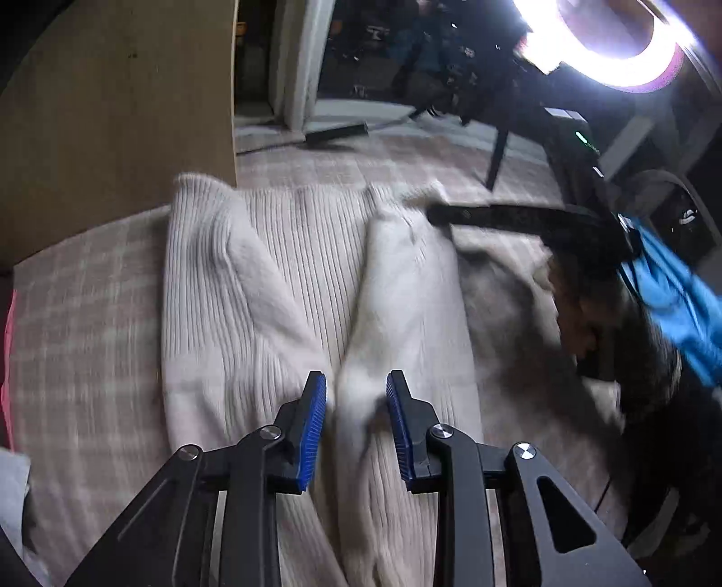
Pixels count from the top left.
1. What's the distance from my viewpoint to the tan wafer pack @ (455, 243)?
Tan wafer pack not found
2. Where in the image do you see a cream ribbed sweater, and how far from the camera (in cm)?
(289, 279), 18.8cm
